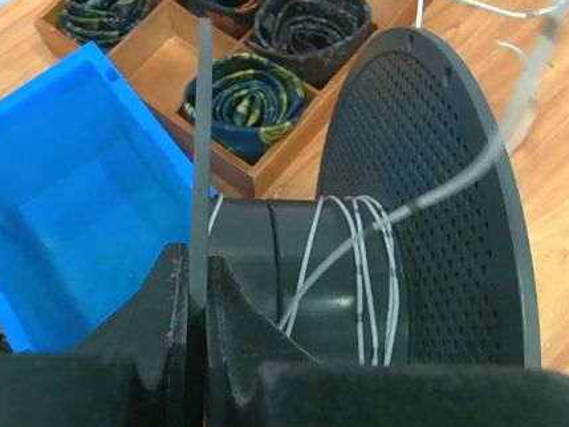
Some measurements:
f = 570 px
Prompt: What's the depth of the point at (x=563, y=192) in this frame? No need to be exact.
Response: roughly 48 cm

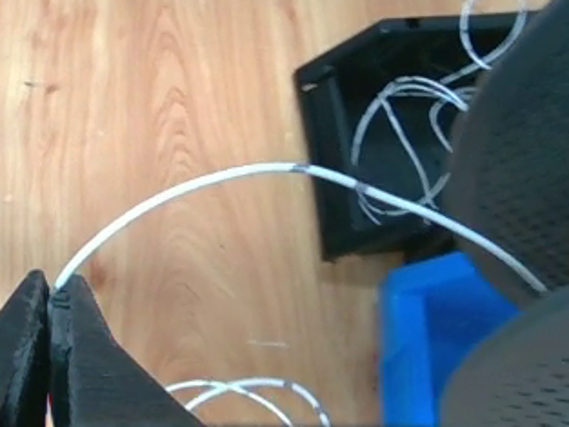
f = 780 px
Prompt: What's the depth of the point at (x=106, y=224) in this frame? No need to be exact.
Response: roughly 47 cm

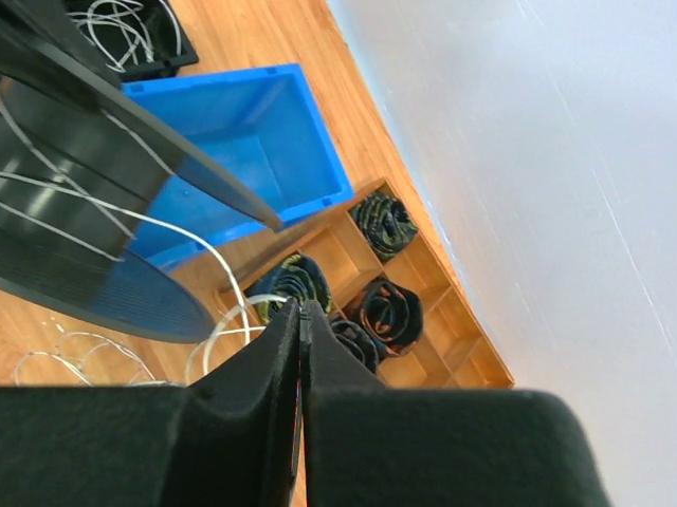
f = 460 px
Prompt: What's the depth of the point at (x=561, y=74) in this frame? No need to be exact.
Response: roughly 50 cm

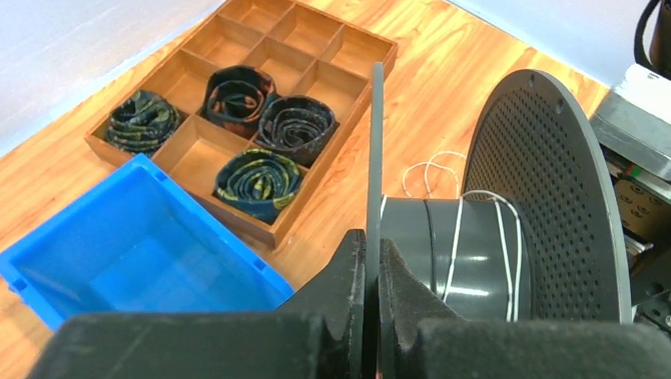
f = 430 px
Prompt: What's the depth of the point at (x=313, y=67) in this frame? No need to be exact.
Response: roughly 62 cm

